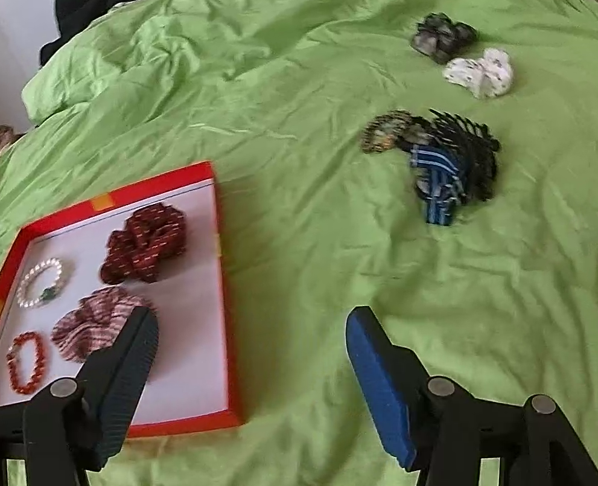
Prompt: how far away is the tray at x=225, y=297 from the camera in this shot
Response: Looking through the camera, the tray at x=225, y=297 is about 26.1 cm away.

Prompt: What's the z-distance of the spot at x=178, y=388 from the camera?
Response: The depth of the spot at x=178, y=388 is 23.6 cm.

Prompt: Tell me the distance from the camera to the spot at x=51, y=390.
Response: From the viewpoint of this photo, the spot at x=51, y=390 is 6.5 cm away.

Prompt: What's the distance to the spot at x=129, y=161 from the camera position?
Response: The distance between the lens and the spot at x=129, y=161 is 47.1 cm.

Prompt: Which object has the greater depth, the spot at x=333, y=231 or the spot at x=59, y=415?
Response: Of the spot at x=333, y=231 and the spot at x=59, y=415, the one with the larger depth is the spot at x=333, y=231.

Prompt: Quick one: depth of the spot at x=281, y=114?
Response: The spot at x=281, y=114 is at a depth of 45.4 cm.

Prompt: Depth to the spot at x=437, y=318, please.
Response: Along the camera's viewing axis, the spot at x=437, y=318 is 23.2 cm out.

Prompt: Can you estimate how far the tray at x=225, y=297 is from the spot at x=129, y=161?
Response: The estimated distance from the tray at x=225, y=297 to the spot at x=129, y=161 is 31.7 cm.

